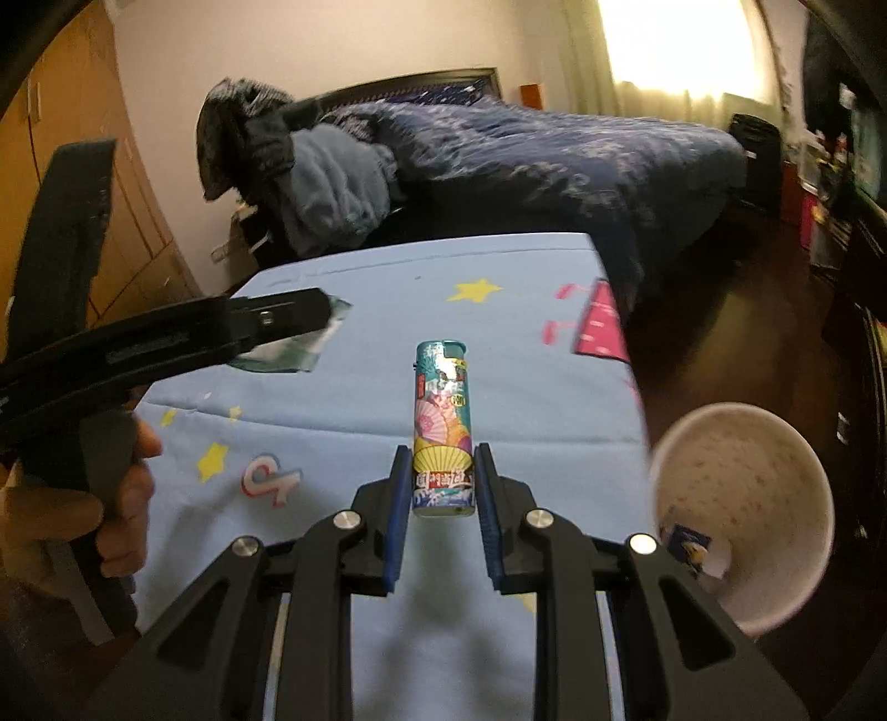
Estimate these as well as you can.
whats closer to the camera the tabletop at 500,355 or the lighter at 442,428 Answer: lighter
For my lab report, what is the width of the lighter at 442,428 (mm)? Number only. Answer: 20
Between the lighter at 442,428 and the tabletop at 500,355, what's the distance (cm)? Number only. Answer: 14.3
